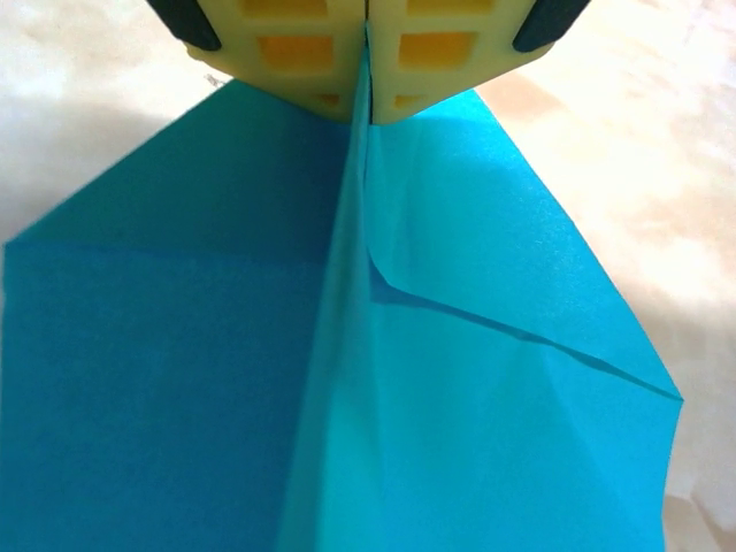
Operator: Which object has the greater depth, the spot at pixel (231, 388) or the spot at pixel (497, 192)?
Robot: The spot at pixel (497, 192).
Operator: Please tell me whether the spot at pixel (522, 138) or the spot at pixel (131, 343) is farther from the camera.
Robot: The spot at pixel (522, 138).
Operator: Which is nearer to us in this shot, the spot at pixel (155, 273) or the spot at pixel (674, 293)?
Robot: The spot at pixel (155, 273).
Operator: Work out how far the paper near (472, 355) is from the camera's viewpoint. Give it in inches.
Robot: 3.3 inches.
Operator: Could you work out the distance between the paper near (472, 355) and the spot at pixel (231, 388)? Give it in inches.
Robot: 1.7 inches.
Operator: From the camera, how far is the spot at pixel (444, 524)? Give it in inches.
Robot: 2.9 inches.
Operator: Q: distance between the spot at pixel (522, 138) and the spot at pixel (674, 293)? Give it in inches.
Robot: 2.2 inches.
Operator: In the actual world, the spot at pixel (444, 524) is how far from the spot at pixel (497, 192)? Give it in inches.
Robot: 2.6 inches.
